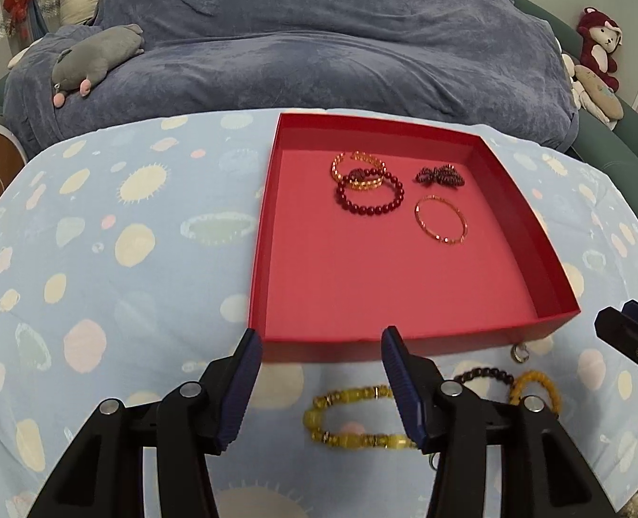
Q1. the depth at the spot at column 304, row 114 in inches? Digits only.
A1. 11.1

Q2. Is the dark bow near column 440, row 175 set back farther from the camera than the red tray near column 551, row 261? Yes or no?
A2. Yes.

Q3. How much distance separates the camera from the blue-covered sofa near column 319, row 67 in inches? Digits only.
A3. 26.9

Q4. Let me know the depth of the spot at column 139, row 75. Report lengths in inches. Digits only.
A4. 25.3

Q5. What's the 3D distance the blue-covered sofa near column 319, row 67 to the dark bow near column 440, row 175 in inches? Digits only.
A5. 23.5

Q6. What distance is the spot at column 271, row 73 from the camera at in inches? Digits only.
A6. 26.5

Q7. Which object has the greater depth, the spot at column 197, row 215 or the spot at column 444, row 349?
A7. spot at column 197, row 215

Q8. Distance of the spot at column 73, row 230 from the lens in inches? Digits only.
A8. 9.3

